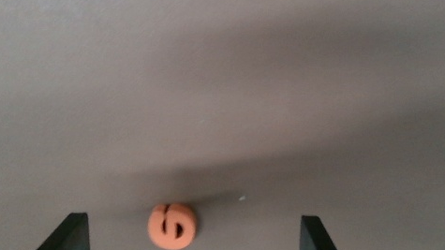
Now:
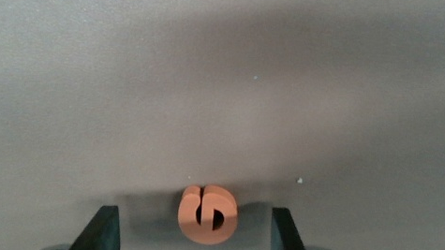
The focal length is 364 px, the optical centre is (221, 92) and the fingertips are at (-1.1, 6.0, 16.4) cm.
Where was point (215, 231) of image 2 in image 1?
[178, 239]
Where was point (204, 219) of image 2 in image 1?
[168, 229]
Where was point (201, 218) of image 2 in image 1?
[166, 229]
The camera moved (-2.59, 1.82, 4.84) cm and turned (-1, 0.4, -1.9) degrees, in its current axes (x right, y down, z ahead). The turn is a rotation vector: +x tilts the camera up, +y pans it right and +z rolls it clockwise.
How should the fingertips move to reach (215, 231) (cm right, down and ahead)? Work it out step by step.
Same point in image 1: (178, 239)
Lens distortion: small
With the camera's turn undone = (178, 239) rotated by (1, -0.4, 1.9) degrees = (171, 230)
Shift in x = 171 − 215 = -44 px
Pixels from centre = 171 − 221 = -50 px
Depth = (focal length × move right − pixels from centre × move ahead) ÷ shift = (364 × (-2.59) − (-50) × 4.84) ÷ (-44) = (-942.76 − (-242)) ÷ (-44) = -700.76 ÷ (-44) = 15.9 cm
Right of the camera = (x − centre x) × depth ÷ focal length = (215 − 221) × 15.9 ÷ 364 = -0.3 cm
Down from the camera = (y − centre y) × depth ÷ focal length = (231 − 92) × 15.9 ÷ 364 = 6.1 cm
From the fingertips = (right, down, depth) − fingertips = (-0.3, 6.1, 15.9) − (-1.1, 6.0, 16.4) = (0.8, 0.1, -0.5) cm
Is that point where the fingertips would close? yes
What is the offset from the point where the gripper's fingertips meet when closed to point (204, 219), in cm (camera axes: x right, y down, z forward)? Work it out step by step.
Same point in image 1: (168, 229)
Lens distortion: small
With the camera's turn undone = (168, 229) rotated by (1, -0.4, 1.9) degrees = (161, 220)
Shift in x = 161 − 204 = -43 px
Pixels from centre = 161 − 221 = -60 px
Depth = (focal length × move right − pixels from centre × move ahead) ÷ shift = (364 × (-2.59) − (-60) × 4.84) ÷ (-43) = (-942.76 − (-290.4)) ÷ (-43) = -652.36 ÷ (-43) = 15.2 cm
Right of the camera = (x − centre x) × depth ÷ focal length = (204 − 221) × 15.2 ÷ 364 = -0.7 cm
Down from the camera = (y − centre y) × depth ÷ focal length = (219 − 92) × 15.2 ÷ 364 = 5.3 cm
From the fingertips = (right, down, depth) − fingertips = (-0.7, 5.3, 15.2) − (-1.1, 6.0, 16.4) = (0.4, -0.7, -1.2) cm
Is that point where the fingertips would close? yes
